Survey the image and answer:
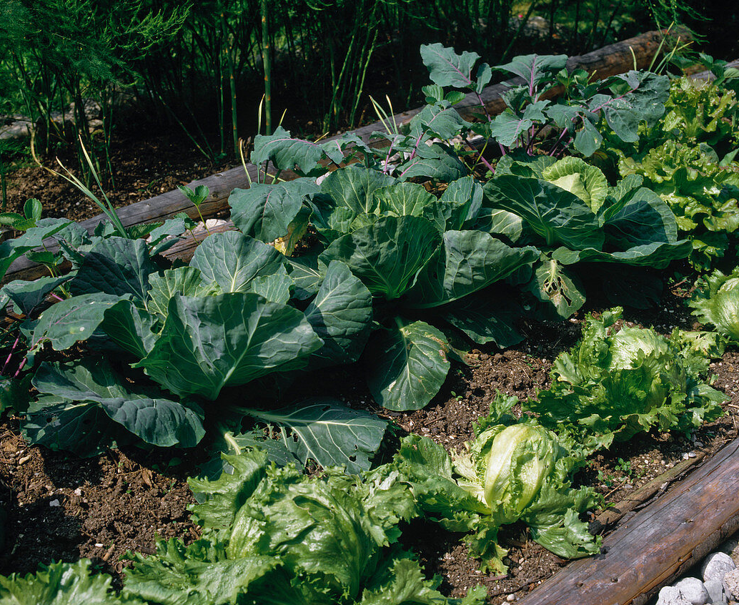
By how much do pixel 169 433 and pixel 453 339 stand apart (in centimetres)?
134

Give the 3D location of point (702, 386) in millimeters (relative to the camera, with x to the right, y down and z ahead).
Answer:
(1385, 349, 2493)

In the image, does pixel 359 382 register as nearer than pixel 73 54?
Yes

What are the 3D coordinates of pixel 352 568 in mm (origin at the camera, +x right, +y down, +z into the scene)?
(-48, 759, 1723)

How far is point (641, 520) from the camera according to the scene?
207 centimetres

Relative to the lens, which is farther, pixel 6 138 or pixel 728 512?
pixel 6 138

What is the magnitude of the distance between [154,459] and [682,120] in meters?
3.52

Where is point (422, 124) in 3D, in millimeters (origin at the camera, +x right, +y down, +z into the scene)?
(273, -924, 3122)

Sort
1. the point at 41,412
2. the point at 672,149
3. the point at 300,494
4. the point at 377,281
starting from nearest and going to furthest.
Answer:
the point at 300,494 → the point at 41,412 → the point at 377,281 → the point at 672,149

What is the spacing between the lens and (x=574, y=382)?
7.90 feet

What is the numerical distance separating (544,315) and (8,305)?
2391 millimetres

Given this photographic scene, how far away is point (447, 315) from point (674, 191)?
1506 millimetres

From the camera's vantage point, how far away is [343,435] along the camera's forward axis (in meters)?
2.22

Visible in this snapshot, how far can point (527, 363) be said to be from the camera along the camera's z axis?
2.76m

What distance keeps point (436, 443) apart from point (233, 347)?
86 centimetres

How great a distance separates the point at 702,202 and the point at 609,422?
1.58 metres

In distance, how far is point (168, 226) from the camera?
8.51ft

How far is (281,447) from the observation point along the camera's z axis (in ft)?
7.24

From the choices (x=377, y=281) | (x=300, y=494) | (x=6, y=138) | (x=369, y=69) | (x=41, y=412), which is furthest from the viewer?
(x=369, y=69)

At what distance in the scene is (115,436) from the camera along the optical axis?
2.18 meters

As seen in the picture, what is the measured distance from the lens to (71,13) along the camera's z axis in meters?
3.38

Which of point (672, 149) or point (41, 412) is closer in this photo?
point (41, 412)

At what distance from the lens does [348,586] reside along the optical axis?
1.72m
